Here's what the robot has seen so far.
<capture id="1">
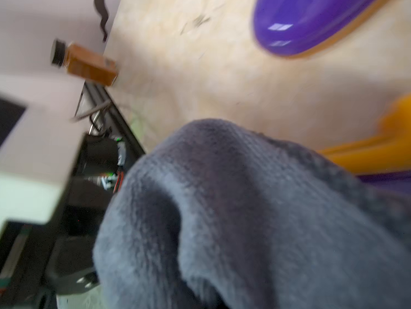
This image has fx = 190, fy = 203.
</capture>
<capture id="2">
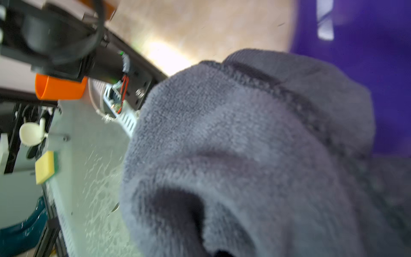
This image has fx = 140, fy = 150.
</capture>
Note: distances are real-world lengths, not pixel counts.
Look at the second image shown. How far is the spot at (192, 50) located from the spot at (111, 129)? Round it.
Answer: 25 centimetres
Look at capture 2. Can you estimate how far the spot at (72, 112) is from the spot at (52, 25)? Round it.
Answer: 38 centimetres
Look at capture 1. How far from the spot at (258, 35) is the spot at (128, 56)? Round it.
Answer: 30 centimetres
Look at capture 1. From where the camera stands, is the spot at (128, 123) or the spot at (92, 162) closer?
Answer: the spot at (92, 162)
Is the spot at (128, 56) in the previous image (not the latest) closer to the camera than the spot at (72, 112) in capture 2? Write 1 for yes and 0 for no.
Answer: 1
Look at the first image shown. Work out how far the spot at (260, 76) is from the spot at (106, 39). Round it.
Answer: 49 centimetres
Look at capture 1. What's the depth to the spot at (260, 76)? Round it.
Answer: 17 centimetres
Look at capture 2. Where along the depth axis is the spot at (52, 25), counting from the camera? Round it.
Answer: 18 centimetres
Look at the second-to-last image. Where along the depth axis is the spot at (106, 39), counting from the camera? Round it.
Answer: 47 centimetres
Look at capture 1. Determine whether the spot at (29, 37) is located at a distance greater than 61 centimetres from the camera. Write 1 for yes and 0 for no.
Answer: 0
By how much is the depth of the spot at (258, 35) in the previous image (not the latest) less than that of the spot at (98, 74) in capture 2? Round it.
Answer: 11 centimetres
